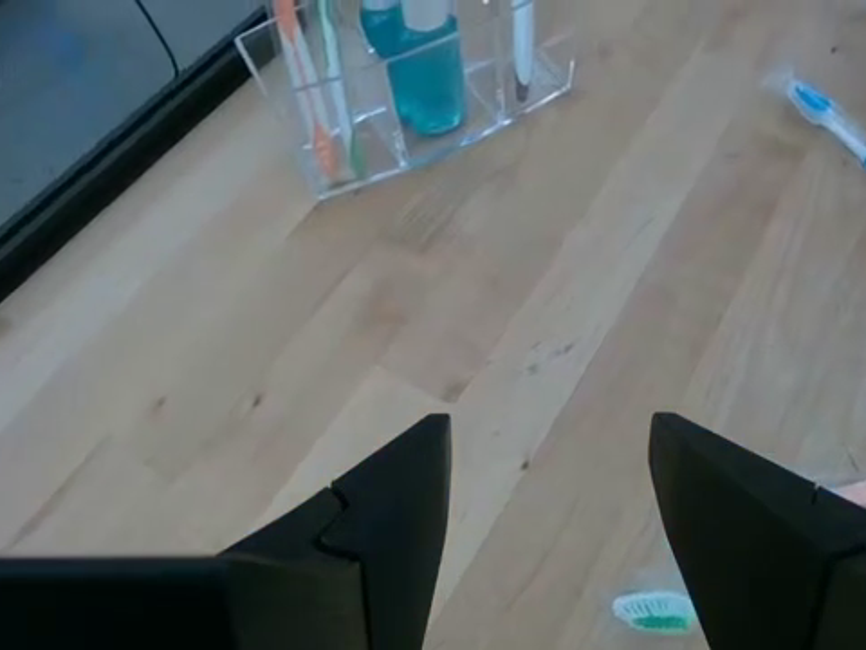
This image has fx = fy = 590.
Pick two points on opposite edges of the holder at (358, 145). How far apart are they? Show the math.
Actual span ≈ 19.0 cm
Opposite edges: (267, 99), (552, 99)
Span in pixels = 552 − 267 = 285 px
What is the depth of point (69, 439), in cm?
28.8
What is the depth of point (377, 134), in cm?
32.7
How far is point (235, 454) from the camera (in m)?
0.281
